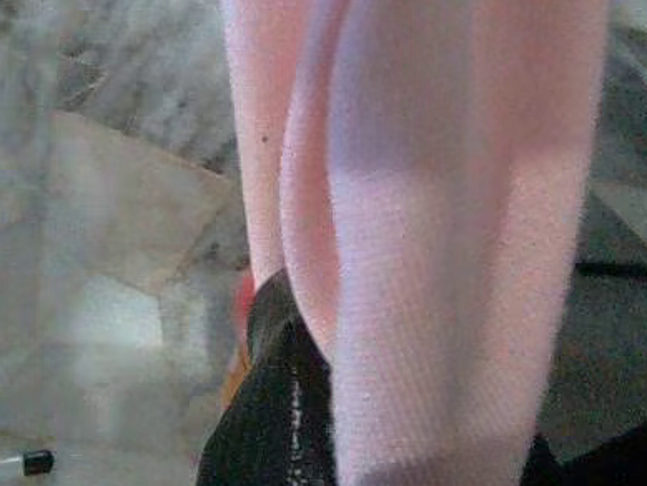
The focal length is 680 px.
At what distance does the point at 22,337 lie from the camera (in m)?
0.856

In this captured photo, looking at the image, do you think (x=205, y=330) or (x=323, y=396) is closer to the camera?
(x=323, y=396)

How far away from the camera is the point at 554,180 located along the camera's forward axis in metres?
0.059

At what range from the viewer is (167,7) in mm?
1157

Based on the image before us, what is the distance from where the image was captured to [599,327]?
0.828 metres

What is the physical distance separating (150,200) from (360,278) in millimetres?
924

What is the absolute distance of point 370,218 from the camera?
0.060 meters

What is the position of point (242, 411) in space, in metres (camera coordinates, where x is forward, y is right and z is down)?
(0.069, -0.008, 0.017)

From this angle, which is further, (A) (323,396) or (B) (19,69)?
(B) (19,69)

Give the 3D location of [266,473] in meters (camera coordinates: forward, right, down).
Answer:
(0.061, -0.005, 0.021)

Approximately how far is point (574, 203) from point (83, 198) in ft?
3.177

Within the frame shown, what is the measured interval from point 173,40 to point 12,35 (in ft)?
0.944

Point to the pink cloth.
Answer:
(429, 182)

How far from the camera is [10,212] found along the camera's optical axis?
0.952 m

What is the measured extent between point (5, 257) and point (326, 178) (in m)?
0.958

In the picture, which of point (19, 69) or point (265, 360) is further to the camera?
point (19, 69)

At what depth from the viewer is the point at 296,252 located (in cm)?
6.9

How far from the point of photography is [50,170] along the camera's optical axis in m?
0.984
